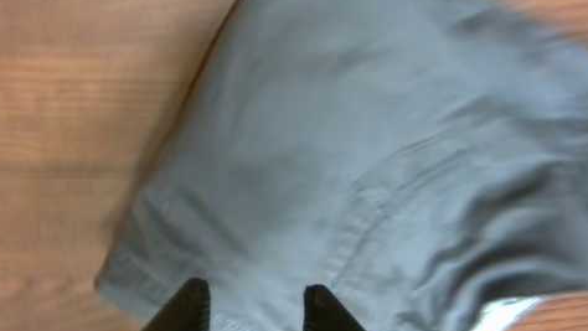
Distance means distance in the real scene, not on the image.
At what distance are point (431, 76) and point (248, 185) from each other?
0.14 m

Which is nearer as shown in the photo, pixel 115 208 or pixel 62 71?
pixel 62 71

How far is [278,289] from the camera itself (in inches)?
11.66

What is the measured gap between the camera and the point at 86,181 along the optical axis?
0.851ft

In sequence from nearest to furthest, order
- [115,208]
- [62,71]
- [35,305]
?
[62,71], [115,208], [35,305]

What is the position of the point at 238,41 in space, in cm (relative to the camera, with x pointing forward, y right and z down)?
(23.9, -3.4, -7.5)

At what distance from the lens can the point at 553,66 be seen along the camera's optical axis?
26.8 cm

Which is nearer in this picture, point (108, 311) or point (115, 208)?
point (115, 208)

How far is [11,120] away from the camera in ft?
0.78

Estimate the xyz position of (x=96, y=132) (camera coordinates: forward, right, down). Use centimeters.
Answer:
(24.8, -12.7, -2.2)

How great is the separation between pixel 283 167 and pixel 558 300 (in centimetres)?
25.4

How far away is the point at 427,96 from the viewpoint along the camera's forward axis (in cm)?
26.6

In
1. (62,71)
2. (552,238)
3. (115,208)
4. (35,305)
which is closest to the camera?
(62,71)

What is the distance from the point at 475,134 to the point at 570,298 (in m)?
0.17

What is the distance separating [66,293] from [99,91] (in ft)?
0.52

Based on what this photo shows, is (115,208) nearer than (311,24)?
No

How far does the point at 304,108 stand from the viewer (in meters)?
0.26

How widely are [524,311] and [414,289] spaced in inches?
3.93

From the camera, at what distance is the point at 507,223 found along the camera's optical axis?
1.009 feet

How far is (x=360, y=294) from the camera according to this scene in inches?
11.97

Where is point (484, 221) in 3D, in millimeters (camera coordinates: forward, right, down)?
(304, 137, 40)

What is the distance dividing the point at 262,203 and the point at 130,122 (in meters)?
0.10

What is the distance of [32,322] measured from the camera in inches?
11.61
